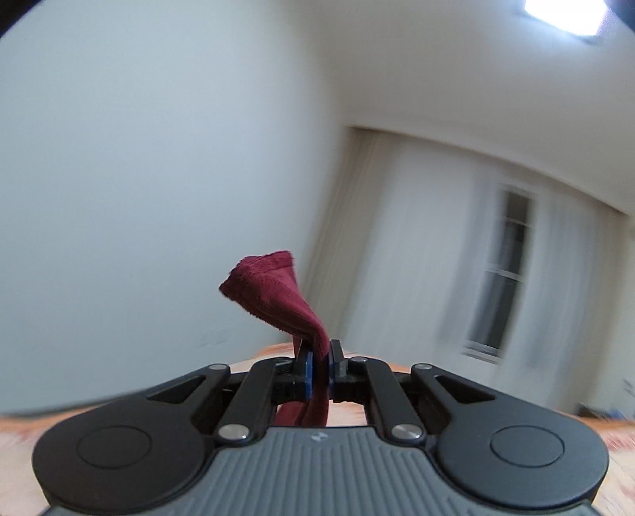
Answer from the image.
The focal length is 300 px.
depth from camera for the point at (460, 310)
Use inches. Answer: about 90.1 inches
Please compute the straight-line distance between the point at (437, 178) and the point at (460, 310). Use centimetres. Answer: about 119.5 centimetres
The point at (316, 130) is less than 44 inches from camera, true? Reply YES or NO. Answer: NO
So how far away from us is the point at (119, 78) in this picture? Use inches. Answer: about 27.9 inches
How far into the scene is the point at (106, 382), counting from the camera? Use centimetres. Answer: about 101.4 centimetres
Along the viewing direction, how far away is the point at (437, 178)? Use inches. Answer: about 96.1 inches
